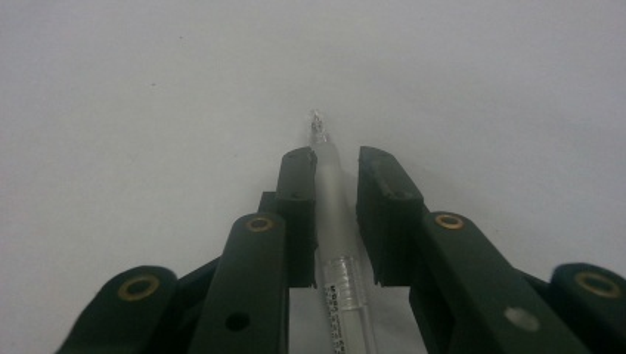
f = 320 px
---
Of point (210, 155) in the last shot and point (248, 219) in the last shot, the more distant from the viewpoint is point (210, 155) in the last shot.
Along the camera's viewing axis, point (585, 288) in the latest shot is 6 cm out.
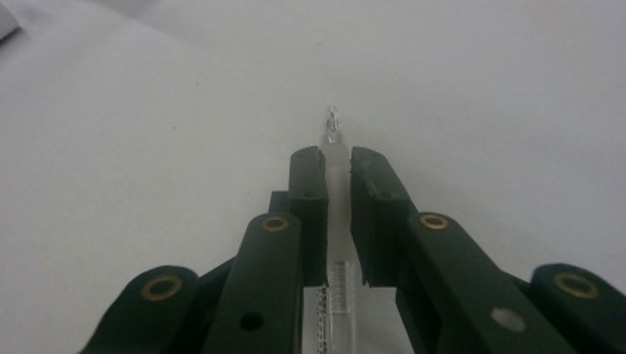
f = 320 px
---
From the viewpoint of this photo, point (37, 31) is 18 cm away.
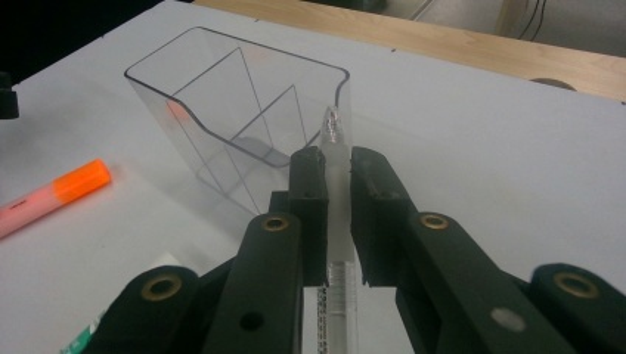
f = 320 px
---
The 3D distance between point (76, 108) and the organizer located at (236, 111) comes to 25 cm.
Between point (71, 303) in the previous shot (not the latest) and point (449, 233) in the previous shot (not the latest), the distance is 13 cm.
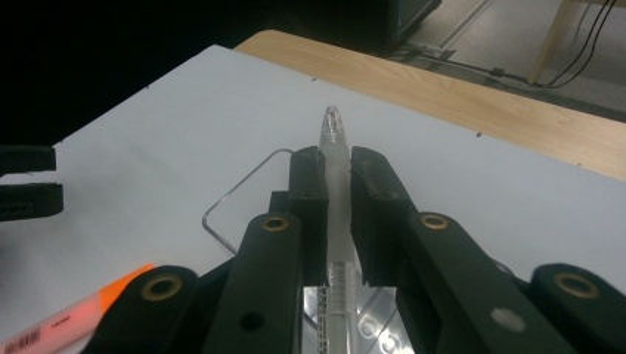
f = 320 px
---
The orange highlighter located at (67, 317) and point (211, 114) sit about 24 cm from each other.
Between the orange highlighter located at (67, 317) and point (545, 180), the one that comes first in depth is the orange highlighter located at (67, 317).
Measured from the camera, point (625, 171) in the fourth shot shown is 28 cm away.
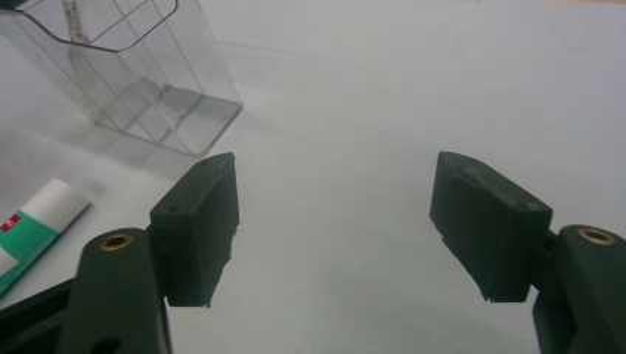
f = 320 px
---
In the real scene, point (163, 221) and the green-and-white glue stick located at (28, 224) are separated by 18 cm, point to point.
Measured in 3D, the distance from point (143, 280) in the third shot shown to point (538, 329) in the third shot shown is 6 cm.
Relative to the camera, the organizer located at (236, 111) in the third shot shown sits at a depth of 23 cm.
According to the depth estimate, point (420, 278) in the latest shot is 16 cm from the camera.
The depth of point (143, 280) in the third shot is 6 cm.
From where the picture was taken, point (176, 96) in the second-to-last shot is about 42 cm away.
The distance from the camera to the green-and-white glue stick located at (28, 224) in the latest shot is 19 cm.
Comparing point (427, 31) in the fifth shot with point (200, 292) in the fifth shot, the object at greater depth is point (427, 31) in the fifth shot.
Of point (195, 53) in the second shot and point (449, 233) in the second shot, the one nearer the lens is point (449, 233) in the second shot.
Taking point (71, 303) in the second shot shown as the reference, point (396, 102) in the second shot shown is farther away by 3 cm.
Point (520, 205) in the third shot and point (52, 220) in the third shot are 36 cm apart.
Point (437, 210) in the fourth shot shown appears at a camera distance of 26 cm.
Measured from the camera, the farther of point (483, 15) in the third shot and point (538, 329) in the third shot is point (483, 15) in the third shot.
